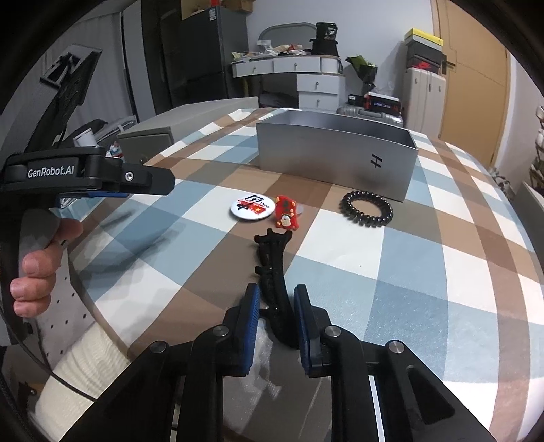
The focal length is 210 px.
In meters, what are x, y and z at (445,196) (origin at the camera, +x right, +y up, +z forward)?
(0.227, 0.053, 0.213)

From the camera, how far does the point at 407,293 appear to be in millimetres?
126

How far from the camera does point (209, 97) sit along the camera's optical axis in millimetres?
1714

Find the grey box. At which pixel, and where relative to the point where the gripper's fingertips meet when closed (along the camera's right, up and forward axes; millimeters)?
(335, 155), offset (61, 123, 77)

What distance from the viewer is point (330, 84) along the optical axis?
128.4cm

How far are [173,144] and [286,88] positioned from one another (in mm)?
1914

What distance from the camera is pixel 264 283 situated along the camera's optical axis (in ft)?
0.438

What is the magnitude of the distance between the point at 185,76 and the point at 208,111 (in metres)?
1.989

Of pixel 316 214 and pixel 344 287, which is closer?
pixel 344 287

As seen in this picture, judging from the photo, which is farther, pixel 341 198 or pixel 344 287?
pixel 341 198

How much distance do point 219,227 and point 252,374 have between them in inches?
5.08

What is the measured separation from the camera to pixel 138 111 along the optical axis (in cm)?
218.6

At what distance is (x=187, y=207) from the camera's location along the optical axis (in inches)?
8.43

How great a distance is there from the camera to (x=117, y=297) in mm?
131

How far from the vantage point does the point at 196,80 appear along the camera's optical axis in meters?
1.608

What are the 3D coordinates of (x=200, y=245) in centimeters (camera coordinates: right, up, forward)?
(-6.6, -0.8, 17.2)

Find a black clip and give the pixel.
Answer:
[274,269]

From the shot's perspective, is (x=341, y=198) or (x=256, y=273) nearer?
(x=256, y=273)

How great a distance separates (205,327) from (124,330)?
0.222 feet

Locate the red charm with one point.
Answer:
(286, 211)
